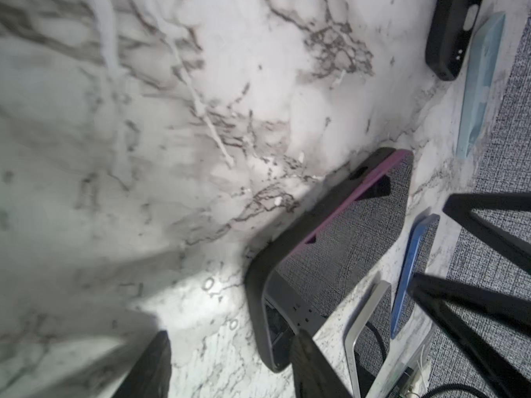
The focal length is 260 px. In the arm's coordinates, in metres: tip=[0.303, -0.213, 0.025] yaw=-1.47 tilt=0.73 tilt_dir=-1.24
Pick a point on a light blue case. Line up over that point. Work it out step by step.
Light blue case: at (484, 45)
Where the gripper would land: (196, 318)
Gap right in the image ≈ 0.355 m
Gap up in the image ≈ 0.134 m
Image right, in the arm's axes = (cos(yaw), sin(yaw)) = (cos(-1.47), sin(-1.47)) = (0.101, -0.995)
Image up, in the arm's axes = (-sin(yaw), cos(yaw)) = (0.995, 0.101)
Move = gap right × image right + gap up × image up = 0.355 × (0.101, -0.995) + 0.134 × (0.995, 0.101) = (0.169, -0.340) m
Target = tip + move = (0.303, -0.213) + (0.169, -0.340) = (0.472, -0.553) m
Distance to move = √(0.169² + (-0.340)²) = 0.380 m
Lined up to begin with (within 0.02 m)? 0.380 ≥ 0.02, so no
